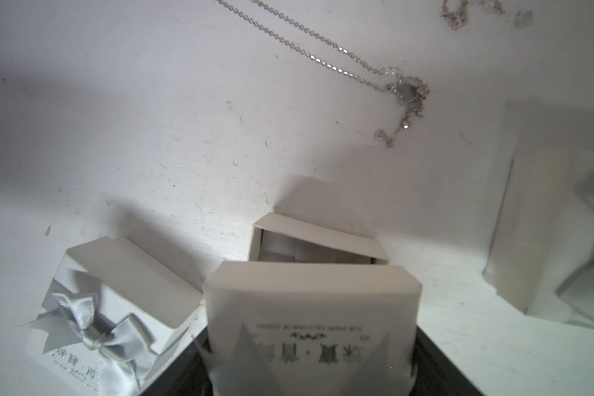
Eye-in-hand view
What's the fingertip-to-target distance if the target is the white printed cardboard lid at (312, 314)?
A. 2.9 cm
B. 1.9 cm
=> A. 2.9 cm
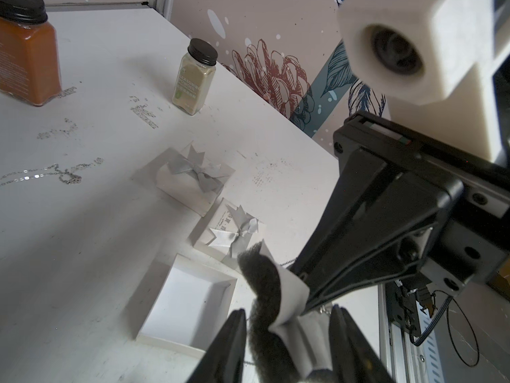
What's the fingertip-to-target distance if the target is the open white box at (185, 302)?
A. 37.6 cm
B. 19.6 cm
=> B. 19.6 cm
